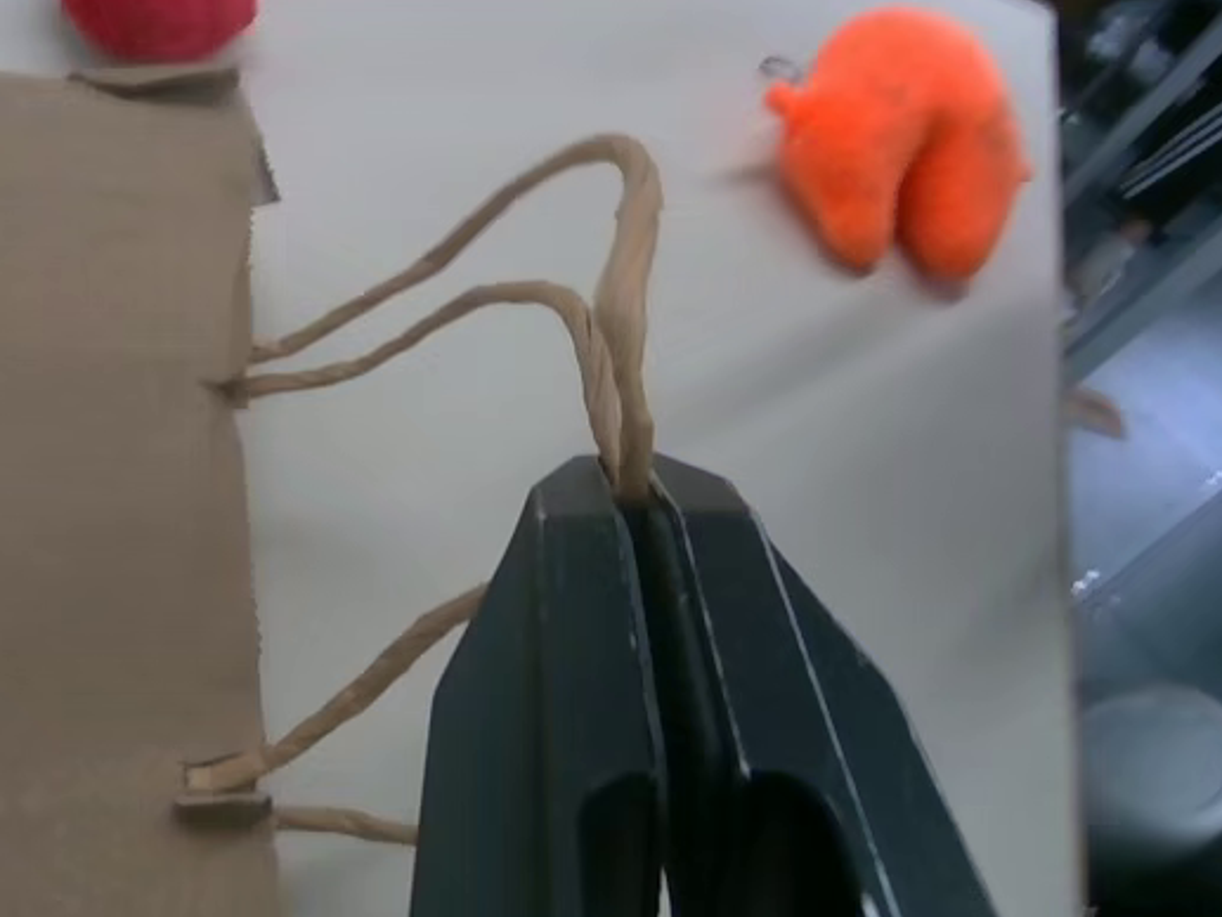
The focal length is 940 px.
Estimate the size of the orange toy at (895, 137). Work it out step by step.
Physical span ~ 11.0 cm
Endpoints: (859, 18), (939, 280)
Span in the image = sqrt((939 - 859)**2 + (280 - 18)**2) = 274 px
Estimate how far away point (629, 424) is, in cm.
8.6
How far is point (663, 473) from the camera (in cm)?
8.5
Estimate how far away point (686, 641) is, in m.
0.07
